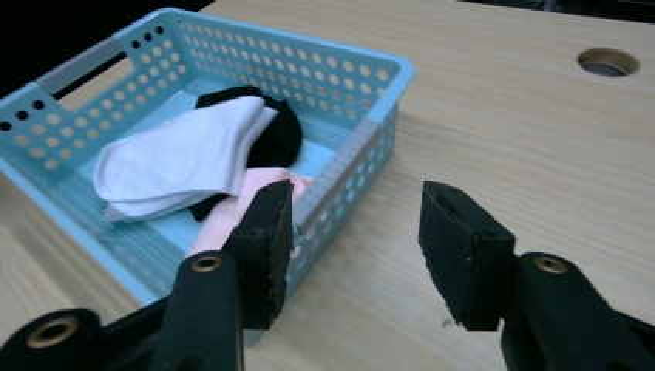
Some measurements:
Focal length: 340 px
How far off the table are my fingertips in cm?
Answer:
approximately 12.5 cm
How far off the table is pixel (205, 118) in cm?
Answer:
approximately 4.9 cm
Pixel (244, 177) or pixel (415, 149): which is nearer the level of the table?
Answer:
pixel (415, 149)
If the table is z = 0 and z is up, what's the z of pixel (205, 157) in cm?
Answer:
approximately 3.9 cm
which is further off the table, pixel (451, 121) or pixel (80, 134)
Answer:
pixel (80, 134)
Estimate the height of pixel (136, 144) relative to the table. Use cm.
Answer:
approximately 3.5 cm
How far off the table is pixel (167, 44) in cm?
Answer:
approximately 5.3 cm
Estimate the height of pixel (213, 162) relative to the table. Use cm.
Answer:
approximately 3.8 cm
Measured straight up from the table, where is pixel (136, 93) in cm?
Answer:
approximately 3.0 cm
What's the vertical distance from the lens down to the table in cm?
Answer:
approximately 21.8 cm
